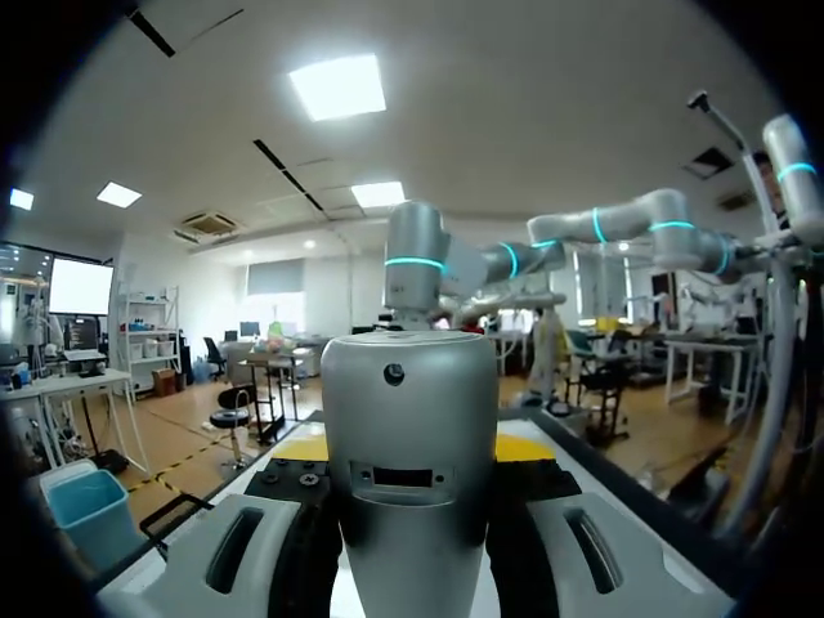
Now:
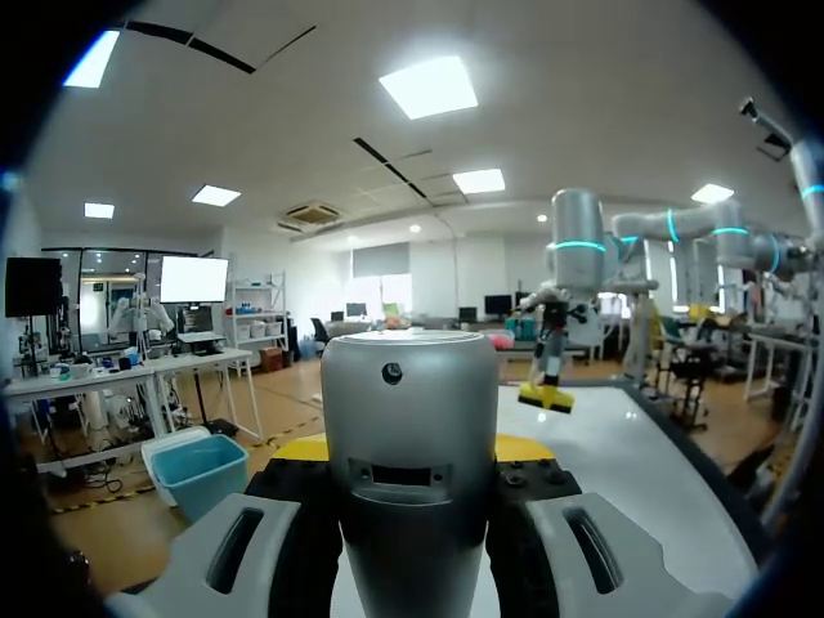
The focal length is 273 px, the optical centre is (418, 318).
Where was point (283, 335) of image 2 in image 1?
[176, 355]
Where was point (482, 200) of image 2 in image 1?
[380, 214]
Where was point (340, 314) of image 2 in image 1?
[234, 334]
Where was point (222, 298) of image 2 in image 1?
[107, 311]
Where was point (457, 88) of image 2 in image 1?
[367, 88]
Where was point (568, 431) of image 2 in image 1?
hidden
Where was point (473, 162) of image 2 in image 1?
[373, 173]
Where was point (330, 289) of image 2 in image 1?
[223, 306]
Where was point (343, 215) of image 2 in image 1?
[239, 226]
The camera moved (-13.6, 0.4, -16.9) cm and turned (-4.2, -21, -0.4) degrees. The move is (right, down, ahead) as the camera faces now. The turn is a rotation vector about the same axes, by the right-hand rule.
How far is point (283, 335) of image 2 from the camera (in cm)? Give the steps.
Match in image 1: (176, 355)
Lens distortion: too large to triangulate
Estimated depth ≈ 466.9 cm
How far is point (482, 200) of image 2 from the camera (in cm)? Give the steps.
Match in image 1: (380, 214)
Lens distortion: too large to triangulate
Estimated depth ≈ 381.0 cm
